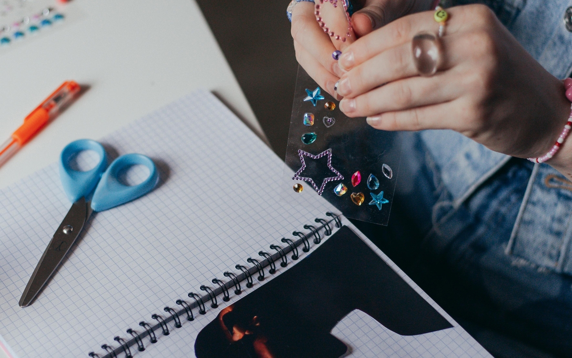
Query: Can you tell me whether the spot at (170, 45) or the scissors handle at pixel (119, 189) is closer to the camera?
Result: scissors handle at pixel (119, 189)
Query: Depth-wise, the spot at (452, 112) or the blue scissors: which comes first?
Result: spot at (452, 112)
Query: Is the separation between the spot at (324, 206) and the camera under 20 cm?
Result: No
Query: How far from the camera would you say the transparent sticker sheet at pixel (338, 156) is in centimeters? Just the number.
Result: 42.9
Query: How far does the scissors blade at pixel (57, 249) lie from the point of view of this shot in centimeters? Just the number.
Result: 41.6
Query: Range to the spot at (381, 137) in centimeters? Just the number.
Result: 42.2
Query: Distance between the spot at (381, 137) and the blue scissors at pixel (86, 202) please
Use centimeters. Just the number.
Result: 20.2
